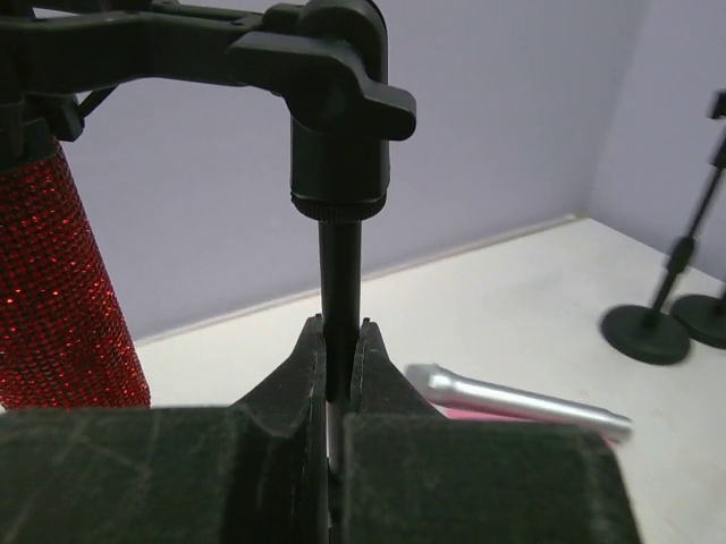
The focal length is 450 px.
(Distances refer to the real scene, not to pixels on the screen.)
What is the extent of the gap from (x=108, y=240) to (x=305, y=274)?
10.38 inches

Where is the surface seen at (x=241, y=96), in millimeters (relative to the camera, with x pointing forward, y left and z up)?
(500, 141, 204)

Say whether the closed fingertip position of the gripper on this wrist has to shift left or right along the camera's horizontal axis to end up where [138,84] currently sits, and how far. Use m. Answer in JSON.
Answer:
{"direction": "left", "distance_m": 0.224}

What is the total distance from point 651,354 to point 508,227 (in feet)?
1.188

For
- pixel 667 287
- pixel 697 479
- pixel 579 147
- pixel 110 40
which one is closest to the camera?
pixel 110 40

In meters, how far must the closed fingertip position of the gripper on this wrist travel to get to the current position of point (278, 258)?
0.495

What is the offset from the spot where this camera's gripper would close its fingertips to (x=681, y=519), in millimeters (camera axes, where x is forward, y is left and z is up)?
(239, -285, -195)

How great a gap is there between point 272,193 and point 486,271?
36.3 cm

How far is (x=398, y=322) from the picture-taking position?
0.615 metres

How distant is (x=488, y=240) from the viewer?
31.83 inches

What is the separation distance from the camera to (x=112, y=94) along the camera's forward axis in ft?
1.444

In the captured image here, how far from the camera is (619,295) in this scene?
2.204 feet

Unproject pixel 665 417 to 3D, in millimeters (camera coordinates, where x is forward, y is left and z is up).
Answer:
(480, -327, -153)

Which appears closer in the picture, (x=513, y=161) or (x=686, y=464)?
(x=686, y=464)

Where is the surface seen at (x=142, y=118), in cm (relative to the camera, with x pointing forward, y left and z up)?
(46.3, 23.5, 16.7)

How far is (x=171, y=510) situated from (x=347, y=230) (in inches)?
3.25

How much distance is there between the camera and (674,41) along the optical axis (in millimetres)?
713

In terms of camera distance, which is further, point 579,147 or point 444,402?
point 579,147

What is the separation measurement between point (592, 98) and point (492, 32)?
27.9 cm

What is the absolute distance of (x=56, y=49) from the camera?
0.296 ft

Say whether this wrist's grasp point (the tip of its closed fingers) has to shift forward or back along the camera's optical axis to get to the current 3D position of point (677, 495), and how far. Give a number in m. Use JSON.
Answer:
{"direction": "forward", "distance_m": 0.257}

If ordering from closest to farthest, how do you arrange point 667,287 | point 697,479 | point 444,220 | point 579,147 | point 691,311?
point 697,479, point 667,287, point 691,311, point 444,220, point 579,147

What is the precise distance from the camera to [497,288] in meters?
0.684

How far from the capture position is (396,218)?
0.698 meters

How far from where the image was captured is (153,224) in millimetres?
522

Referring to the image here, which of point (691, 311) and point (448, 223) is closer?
point (691, 311)
